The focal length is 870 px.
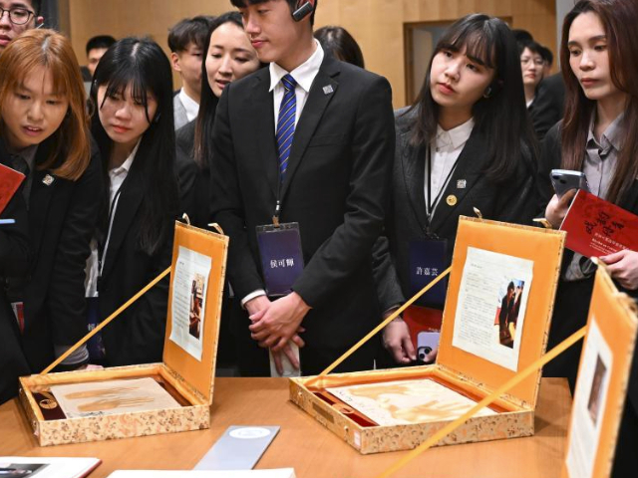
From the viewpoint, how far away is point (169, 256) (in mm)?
2370

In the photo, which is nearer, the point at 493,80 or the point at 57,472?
the point at 57,472

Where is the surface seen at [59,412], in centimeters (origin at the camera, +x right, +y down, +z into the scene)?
(-50, 33, 166)

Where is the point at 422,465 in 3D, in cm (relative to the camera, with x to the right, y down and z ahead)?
(17, 37, 144)

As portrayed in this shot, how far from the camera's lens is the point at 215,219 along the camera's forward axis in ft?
7.79

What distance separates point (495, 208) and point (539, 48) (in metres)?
3.73

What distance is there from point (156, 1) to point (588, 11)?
242 inches

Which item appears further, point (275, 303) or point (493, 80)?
point (493, 80)

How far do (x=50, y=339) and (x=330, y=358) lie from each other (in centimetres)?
75

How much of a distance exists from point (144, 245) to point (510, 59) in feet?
4.01

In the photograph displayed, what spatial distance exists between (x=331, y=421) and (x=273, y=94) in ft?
3.47

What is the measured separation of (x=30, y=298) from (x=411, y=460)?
1.22 m

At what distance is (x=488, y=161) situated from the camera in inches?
100

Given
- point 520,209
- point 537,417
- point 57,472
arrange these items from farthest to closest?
1. point 520,209
2. point 537,417
3. point 57,472

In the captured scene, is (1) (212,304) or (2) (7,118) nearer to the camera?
(1) (212,304)

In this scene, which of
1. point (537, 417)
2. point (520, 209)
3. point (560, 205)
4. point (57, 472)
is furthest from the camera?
point (520, 209)

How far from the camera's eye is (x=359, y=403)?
165 centimetres

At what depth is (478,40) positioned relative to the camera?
2589 millimetres

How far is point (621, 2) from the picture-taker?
84.3 inches

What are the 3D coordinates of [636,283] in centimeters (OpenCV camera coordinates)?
(72, 10, 199)

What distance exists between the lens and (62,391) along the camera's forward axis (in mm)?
1819

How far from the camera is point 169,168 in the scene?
245 centimetres

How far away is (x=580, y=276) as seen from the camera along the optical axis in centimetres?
220
